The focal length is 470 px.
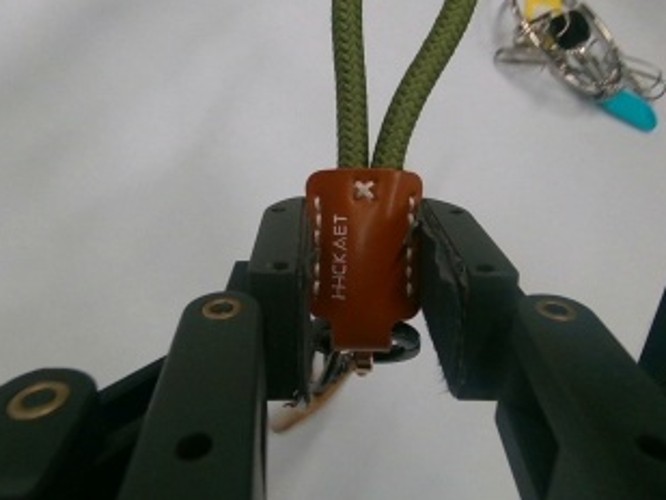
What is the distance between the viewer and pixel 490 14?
276mm

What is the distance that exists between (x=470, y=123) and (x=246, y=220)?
13.3cm

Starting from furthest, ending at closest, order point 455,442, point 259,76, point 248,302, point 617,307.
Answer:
point 617,307
point 259,76
point 455,442
point 248,302

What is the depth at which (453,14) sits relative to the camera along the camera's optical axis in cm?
10.1

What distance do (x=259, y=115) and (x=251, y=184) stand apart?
3.5 cm

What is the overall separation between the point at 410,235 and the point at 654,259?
234mm

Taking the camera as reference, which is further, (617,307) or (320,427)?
(617,307)

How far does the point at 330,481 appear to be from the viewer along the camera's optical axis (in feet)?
0.59

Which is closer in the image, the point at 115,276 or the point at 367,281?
the point at 367,281

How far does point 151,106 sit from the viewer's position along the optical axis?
0.20 metres

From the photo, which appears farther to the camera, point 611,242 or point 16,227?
point 611,242

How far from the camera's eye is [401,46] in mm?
250

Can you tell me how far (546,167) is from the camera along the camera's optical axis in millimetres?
256

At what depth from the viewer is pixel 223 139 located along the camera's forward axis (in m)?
0.20

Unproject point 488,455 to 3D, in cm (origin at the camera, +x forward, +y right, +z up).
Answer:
(20.1, 6.7, -8.9)

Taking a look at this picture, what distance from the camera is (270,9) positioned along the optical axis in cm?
23.1

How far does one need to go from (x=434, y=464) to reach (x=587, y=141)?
0.20 meters

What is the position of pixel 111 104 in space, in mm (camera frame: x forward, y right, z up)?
(195, -93, 61)

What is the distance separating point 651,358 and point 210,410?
0.37 m

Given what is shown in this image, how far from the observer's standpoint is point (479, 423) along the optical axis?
20.4 centimetres

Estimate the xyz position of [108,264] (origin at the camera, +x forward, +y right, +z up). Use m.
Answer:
(0.178, -0.085, -0.005)

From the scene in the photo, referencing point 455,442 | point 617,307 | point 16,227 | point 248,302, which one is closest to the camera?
point 248,302

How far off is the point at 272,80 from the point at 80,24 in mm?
85
